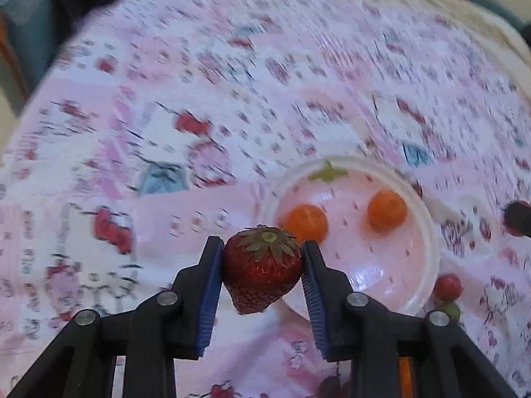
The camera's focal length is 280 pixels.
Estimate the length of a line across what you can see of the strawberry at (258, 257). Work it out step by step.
Physical size ≈ 3.3 cm
Edges: (245, 228), (278, 300)
Apparent size = √((278 - 245)² + (300 - 228)²) = 79 px
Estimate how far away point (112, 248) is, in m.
0.216
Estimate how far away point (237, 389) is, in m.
0.173
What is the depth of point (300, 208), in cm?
25.3
